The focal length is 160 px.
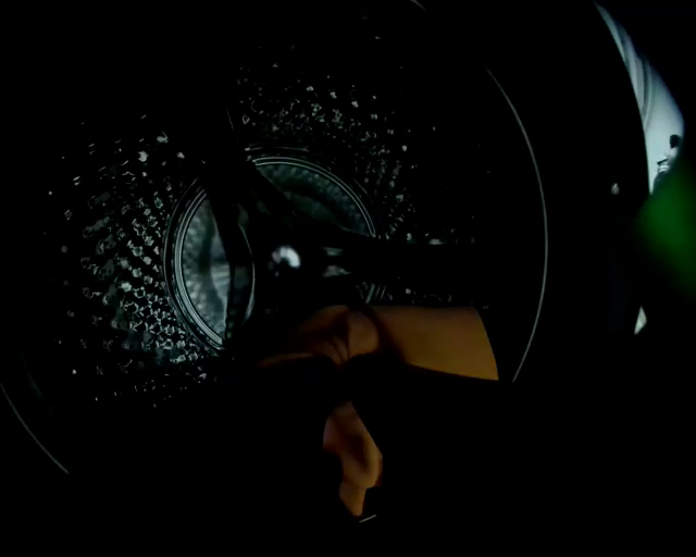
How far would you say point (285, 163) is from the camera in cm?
32.6

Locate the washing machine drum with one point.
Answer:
[132, 219]

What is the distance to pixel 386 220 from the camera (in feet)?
1.263

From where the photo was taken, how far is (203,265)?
28.4cm

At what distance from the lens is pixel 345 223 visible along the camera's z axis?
414 mm

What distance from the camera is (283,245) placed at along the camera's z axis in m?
0.372

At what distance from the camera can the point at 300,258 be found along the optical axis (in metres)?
0.392

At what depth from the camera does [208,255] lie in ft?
0.929
